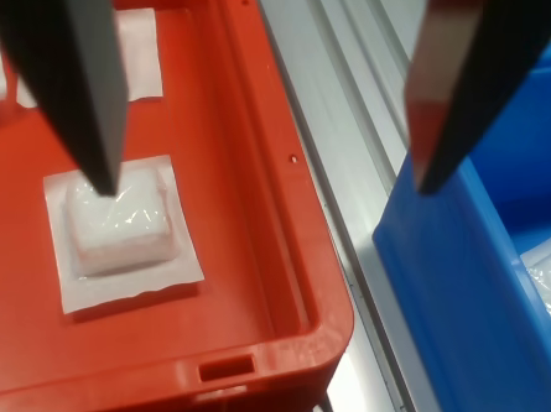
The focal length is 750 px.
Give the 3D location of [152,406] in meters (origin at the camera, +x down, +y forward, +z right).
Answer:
(0.078, 0.292, -0.048)

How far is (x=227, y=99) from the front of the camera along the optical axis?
0.42 meters

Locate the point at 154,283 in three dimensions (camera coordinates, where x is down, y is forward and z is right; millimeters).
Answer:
(41, 390, -63)

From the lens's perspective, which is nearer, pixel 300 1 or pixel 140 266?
pixel 140 266

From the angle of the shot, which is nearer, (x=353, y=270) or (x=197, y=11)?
(x=353, y=270)

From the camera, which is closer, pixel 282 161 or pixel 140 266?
pixel 282 161

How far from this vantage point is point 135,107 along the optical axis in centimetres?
45.2

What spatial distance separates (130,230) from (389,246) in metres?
0.14

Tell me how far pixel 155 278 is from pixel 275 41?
0.19 m

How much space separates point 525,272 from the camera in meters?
0.28

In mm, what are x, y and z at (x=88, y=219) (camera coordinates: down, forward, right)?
(7, 378, -94)

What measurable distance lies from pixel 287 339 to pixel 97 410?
78 millimetres

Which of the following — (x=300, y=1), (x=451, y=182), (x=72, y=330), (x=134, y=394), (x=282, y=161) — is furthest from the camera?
(x=300, y=1)

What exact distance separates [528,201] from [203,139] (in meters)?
0.19

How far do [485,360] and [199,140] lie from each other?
20.8cm

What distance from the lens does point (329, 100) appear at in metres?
0.47

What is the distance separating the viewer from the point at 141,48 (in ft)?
1.55

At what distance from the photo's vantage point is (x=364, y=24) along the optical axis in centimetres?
50.6

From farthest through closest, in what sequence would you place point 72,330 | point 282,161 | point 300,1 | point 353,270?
point 300,1, point 353,270, point 72,330, point 282,161

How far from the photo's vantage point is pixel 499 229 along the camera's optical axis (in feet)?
0.95

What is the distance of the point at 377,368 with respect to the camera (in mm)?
385

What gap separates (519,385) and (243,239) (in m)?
0.17

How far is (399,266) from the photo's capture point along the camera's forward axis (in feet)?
1.30
